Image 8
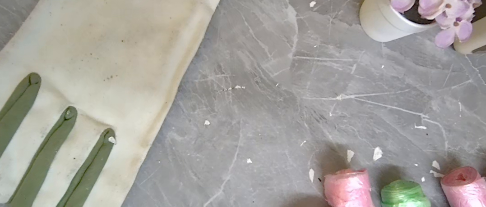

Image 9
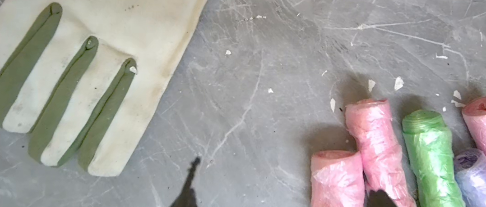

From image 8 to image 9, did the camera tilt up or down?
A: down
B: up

A

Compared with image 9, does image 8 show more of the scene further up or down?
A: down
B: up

B

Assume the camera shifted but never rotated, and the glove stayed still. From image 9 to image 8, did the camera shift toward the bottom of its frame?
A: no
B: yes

A

